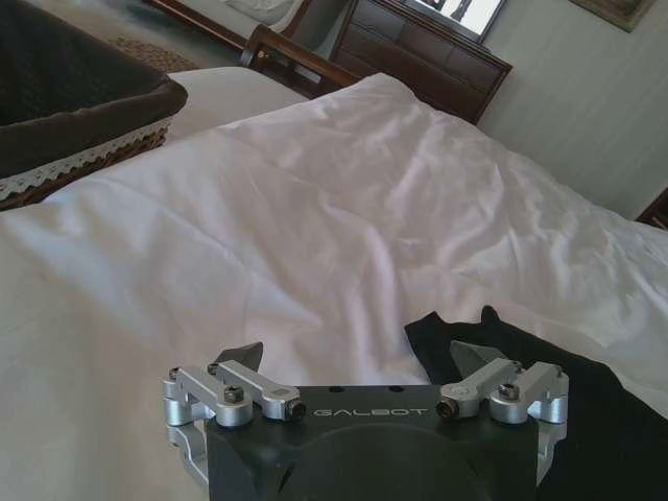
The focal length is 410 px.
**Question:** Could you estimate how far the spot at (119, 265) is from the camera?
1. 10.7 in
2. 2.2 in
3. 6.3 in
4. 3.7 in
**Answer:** 1

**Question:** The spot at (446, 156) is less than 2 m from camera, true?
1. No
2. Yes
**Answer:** 2

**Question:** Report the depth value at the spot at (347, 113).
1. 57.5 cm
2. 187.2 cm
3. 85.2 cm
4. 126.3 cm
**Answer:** 3

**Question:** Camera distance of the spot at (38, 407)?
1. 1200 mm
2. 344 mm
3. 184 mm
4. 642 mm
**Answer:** 3

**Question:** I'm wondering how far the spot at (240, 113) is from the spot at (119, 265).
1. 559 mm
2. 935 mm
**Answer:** 2

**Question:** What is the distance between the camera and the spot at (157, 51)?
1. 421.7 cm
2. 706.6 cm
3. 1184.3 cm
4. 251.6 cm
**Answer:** 4

